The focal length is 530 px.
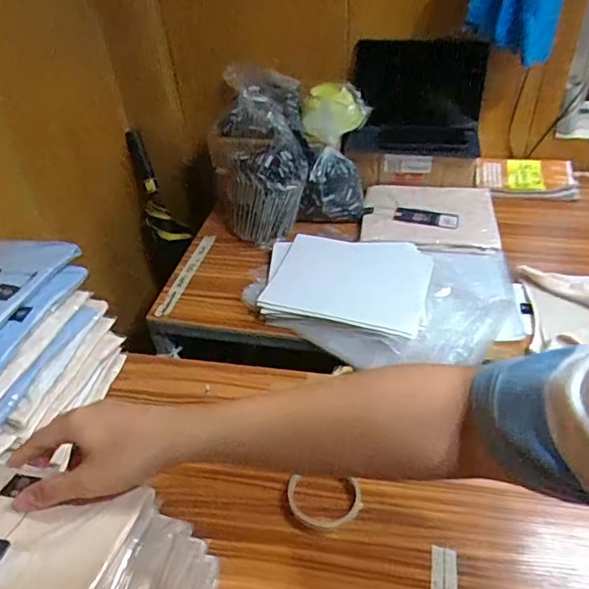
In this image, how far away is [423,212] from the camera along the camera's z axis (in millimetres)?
1062

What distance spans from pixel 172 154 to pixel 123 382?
685 millimetres

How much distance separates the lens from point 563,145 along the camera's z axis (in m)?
1.185

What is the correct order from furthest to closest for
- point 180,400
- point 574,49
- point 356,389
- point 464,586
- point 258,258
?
point 574,49, point 258,258, point 180,400, point 464,586, point 356,389

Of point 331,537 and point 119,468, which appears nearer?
point 119,468

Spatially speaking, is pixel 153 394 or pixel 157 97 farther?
pixel 157 97

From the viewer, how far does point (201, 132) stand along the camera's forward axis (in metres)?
1.170

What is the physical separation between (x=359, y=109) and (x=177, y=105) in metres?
0.389

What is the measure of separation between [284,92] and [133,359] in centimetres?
59.4

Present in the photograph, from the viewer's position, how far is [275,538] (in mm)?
603

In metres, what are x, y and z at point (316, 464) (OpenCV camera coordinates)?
(0.017, 0.137, 0.429)

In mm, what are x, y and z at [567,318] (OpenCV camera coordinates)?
(424, 38, 830)

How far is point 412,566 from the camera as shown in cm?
57.4

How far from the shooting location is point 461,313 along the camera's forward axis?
84.4 centimetres

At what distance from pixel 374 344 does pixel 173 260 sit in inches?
26.90

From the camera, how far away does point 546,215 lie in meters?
1.097

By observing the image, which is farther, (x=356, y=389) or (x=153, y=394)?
(x=153, y=394)

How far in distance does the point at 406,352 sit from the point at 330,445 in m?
0.365

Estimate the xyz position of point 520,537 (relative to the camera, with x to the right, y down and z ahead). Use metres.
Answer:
(0.250, 0.269, 0.591)

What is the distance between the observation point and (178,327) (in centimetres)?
89.9

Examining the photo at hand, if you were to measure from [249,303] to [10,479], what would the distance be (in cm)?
48.4

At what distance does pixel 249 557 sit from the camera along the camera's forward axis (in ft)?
1.925

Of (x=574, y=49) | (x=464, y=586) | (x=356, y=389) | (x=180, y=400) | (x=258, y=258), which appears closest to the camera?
(x=356, y=389)
